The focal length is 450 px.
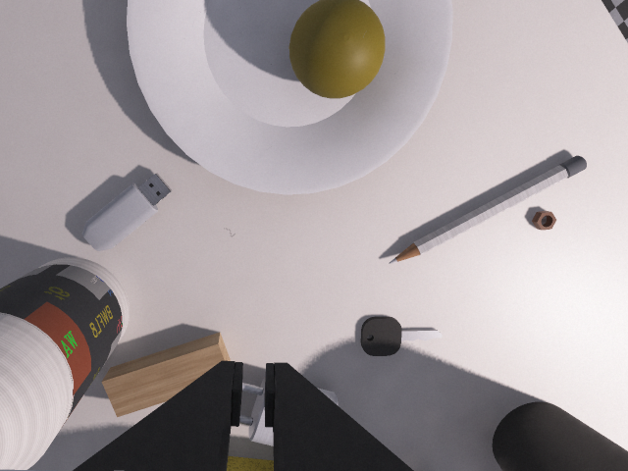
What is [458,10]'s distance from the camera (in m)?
0.236

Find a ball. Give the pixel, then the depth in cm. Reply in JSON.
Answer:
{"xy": [337, 47], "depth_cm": 18.6}

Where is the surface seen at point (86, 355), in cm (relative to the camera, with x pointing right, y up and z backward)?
(-9.2, -4.9, -17.6)

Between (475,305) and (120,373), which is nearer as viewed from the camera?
(120,373)

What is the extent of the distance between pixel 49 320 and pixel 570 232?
267 mm

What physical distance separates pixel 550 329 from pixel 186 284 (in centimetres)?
21.2

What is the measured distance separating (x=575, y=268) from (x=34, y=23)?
0.315 m

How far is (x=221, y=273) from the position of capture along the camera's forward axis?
244 millimetres

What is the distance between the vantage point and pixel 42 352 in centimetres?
14.8

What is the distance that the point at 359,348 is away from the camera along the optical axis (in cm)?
26.4

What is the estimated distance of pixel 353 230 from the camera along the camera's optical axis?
25.0cm

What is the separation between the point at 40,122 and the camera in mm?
216

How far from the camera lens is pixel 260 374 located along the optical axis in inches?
10.17

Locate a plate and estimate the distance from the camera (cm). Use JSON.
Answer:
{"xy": [258, 98], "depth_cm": 22.6}

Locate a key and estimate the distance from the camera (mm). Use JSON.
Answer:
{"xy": [390, 336], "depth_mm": 261}

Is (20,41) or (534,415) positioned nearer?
(20,41)

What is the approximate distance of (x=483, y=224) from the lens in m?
0.260

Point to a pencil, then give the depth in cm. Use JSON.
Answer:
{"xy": [494, 208], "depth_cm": 25.0}

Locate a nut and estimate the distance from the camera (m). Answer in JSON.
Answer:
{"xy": [549, 222], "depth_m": 0.262}

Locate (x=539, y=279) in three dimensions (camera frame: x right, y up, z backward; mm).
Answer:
(128, -25, -271)

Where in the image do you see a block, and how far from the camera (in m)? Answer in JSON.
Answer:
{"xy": [161, 374], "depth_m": 0.233}

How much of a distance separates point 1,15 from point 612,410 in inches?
15.94

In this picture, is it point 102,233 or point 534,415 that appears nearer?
point 102,233
